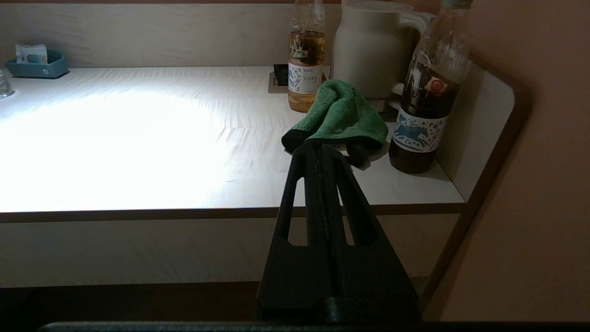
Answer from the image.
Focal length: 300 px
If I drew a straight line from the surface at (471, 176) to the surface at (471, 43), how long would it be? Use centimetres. roughly 17.8 cm
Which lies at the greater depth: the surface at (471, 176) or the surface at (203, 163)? the surface at (203, 163)
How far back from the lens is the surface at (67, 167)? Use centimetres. roughly 43.5 cm
